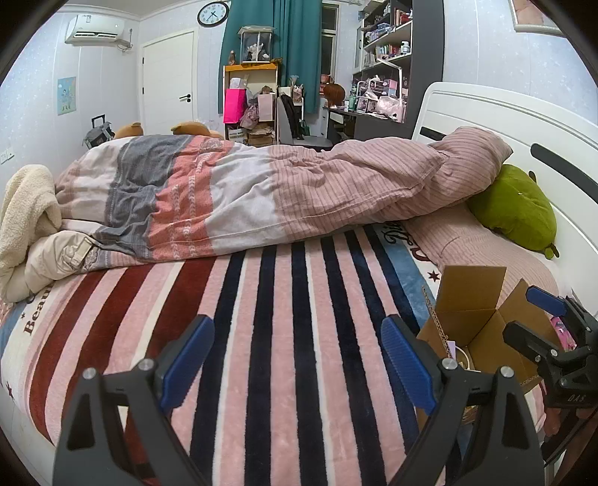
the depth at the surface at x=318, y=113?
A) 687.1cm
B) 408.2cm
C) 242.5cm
C
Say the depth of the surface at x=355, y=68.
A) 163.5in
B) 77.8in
B
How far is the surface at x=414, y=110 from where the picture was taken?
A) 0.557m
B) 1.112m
B
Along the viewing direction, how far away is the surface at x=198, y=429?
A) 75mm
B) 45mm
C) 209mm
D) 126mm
C
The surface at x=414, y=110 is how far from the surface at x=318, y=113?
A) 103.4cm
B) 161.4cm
B
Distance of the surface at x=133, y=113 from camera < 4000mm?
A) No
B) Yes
B
